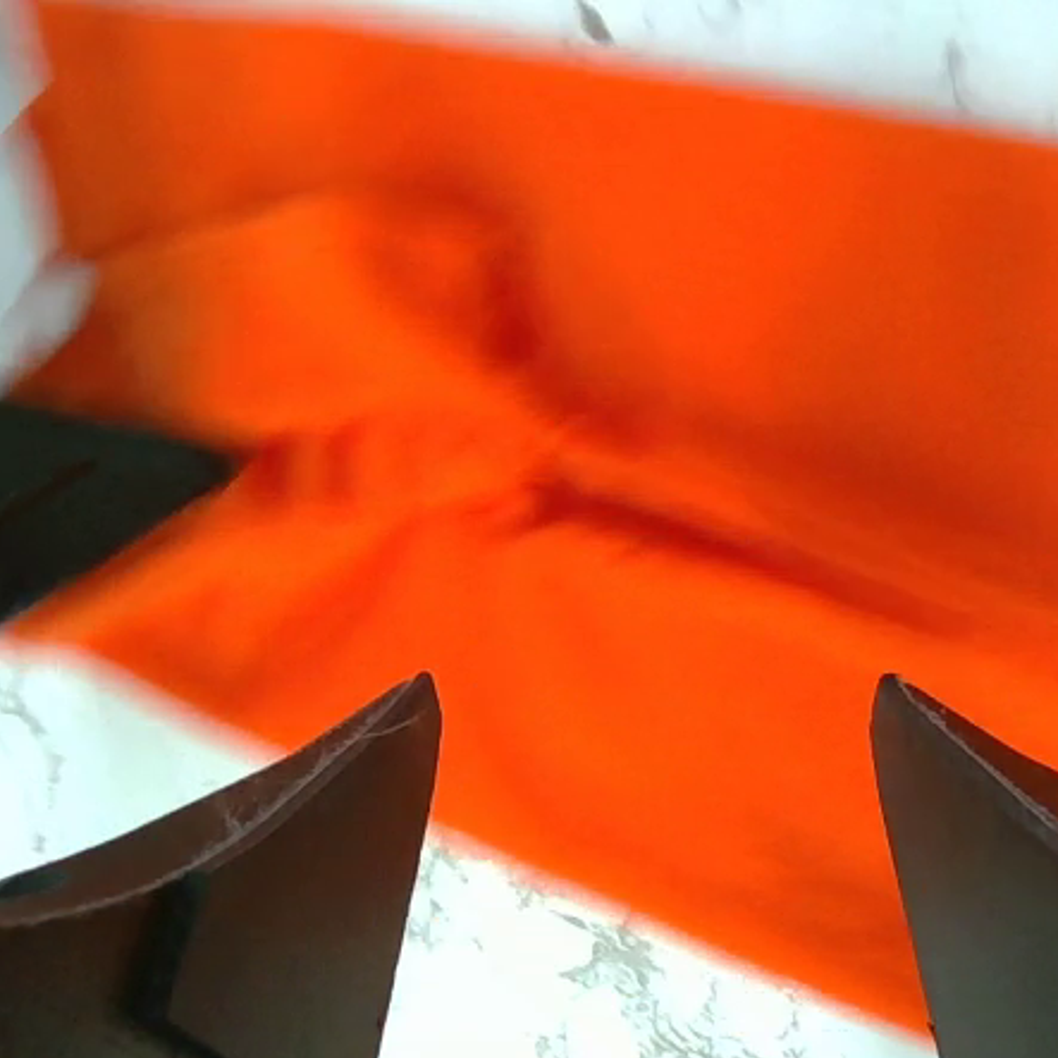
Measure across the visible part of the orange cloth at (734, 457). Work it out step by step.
True size ≈ 21.3 cm
Opposite edges: (656, 915), (796, 101)
Size in pixels = sqrt((796 - 656)^2 + (915 - 101)^2) = 826 px
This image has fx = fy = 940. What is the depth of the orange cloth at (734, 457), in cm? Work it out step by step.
Depth = focal length * true size / size in pixels = 940 * 21.3 / 826 = 24.2 cm
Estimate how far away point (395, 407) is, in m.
0.253
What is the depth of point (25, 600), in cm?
23.6
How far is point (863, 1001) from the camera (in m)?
0.240
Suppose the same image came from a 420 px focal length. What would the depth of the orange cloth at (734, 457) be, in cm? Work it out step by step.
Depth = focal length * true size / size in pixels = 420 * 21.3 / 826 = 10.8 cm
